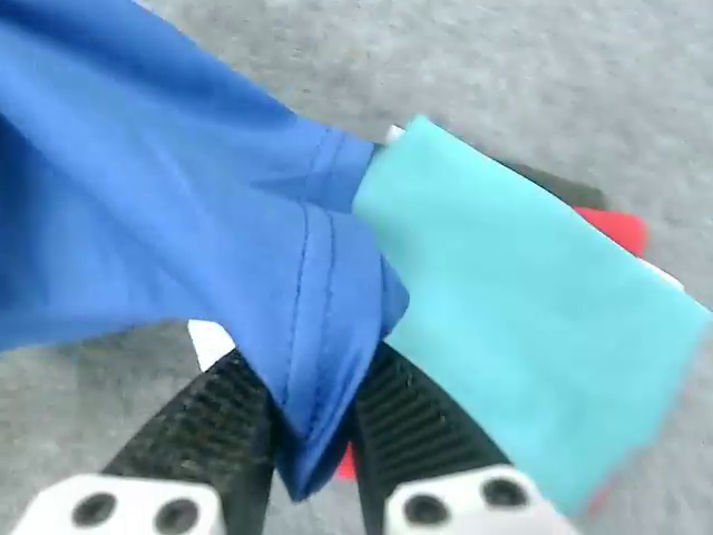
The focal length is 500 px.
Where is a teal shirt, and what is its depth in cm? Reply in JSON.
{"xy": [524, 334], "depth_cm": 22.5}
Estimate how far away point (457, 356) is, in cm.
22.4
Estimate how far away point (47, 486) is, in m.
0.258
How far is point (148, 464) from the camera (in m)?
0.082
